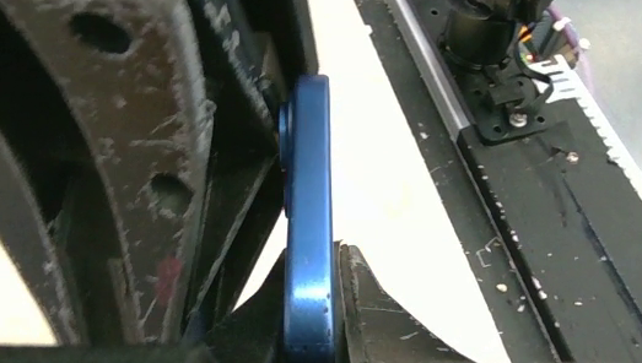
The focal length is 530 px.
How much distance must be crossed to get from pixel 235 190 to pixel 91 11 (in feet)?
0.234

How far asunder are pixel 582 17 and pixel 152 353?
0.588 meters

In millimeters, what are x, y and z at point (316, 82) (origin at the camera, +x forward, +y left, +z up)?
(113, 1, 21)

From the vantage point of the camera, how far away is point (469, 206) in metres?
0.428

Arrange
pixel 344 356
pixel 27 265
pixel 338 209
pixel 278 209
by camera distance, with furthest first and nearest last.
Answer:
pixel 338 209 > pixel 278 209 > pixel 27 265 > pixel 344 356

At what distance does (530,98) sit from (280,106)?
38.9cm

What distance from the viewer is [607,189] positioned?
1.383 feet

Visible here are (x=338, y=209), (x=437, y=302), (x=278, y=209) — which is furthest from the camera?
(x=338, y=209)

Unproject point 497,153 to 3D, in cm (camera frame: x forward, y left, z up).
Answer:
(43.8, -14.6, 2.3)

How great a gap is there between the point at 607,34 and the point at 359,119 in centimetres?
27.0

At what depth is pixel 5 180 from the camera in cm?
9.8

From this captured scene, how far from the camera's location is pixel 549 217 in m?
0.410

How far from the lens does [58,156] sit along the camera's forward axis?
10.4 cm

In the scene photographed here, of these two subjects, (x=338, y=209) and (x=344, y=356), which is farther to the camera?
(x=338, y=209)

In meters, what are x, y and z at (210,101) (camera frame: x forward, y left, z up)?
(0.096, 0.020, 0.014)

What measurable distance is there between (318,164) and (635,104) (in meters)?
0.472

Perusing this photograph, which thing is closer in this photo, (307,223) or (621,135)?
(307,223)

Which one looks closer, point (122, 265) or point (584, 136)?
point (122, 265)

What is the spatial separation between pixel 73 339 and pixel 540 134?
414 mm

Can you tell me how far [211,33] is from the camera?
79 mm

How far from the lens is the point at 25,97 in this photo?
93 millimetres

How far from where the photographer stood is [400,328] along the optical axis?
8.8cm

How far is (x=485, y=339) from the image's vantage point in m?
0.364
